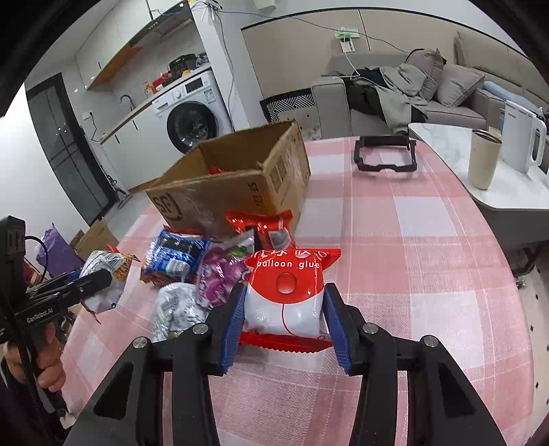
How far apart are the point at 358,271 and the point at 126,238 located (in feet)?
1.728

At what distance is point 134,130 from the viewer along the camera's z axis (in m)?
1.618

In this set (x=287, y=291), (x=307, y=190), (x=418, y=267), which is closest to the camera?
(x=287, y=291)

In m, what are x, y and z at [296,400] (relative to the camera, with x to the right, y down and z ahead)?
(0.011, 0.140, 0.140)

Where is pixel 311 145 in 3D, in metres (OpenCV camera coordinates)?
(0.067, -0.228, 0.490)

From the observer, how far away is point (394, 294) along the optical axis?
0.612 feet

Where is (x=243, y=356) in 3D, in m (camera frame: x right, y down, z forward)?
(-0.040, 0.117, 0.179)

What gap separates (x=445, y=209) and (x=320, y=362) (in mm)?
265

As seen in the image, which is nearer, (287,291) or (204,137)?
(287,291)

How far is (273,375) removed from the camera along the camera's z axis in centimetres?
16.0

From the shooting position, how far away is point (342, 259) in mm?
235

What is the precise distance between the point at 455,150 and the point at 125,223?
2626 millimetres

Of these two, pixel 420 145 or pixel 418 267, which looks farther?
pixel 420 145

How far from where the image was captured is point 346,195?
31.7 cm

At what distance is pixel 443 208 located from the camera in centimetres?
24.1

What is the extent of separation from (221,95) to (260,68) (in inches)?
28.47

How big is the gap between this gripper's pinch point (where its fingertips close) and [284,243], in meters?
0.100

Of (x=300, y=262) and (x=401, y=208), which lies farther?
(x=401, y=208)

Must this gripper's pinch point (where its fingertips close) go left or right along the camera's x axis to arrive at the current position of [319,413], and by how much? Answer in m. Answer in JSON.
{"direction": "right", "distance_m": 0.028}

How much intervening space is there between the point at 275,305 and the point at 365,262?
0.501ft

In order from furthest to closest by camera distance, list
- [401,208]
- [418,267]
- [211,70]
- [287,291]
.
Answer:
[211,70] > [401,208] > [418,267] > [287,291]

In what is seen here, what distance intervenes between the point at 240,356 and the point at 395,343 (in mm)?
165

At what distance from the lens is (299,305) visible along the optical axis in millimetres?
103

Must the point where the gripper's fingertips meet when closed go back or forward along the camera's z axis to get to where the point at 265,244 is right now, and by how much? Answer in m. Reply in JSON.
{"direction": "forward", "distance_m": 0.091}

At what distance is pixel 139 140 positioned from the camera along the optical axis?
170.7cm

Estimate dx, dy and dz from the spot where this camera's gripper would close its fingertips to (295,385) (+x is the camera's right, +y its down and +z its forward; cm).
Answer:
(0.9, 9.3, 2.1)

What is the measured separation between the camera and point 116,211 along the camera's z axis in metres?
2.135
